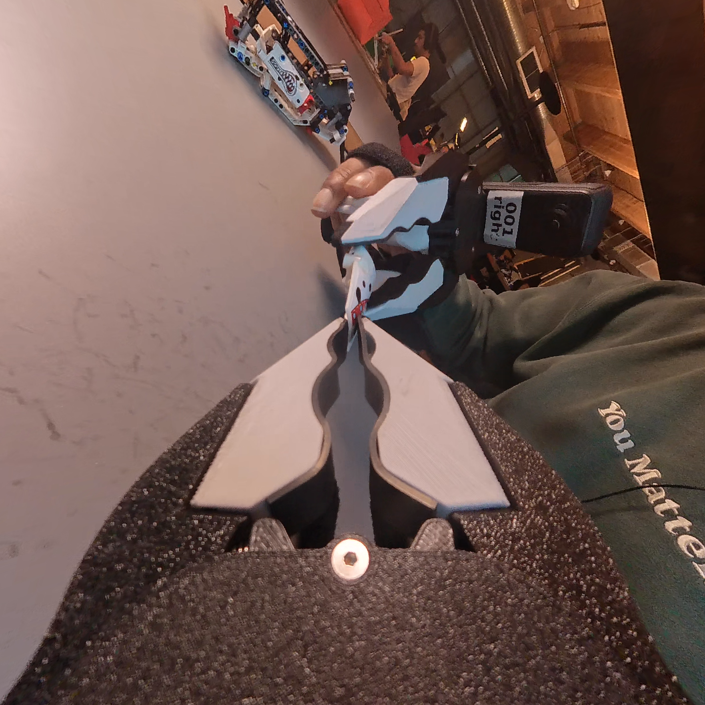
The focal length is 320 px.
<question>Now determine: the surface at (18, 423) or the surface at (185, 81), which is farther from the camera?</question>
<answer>The surface at (185, 81)</answer>
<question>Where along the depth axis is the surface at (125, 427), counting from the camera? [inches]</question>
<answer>5.1 inches</answer>
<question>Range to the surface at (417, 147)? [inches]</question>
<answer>147.7 inches</answer>
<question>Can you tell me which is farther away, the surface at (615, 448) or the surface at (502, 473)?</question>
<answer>The surface at (615, 448)</answer>
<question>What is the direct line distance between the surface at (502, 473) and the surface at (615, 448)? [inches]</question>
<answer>9.5 inches</answer>
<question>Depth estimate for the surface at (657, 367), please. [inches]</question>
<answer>10.7 inches</answer>
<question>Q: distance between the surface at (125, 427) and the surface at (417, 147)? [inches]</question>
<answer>174.7 inches</answer>
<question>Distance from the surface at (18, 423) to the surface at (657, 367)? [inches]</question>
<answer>16.1 inches</answer>
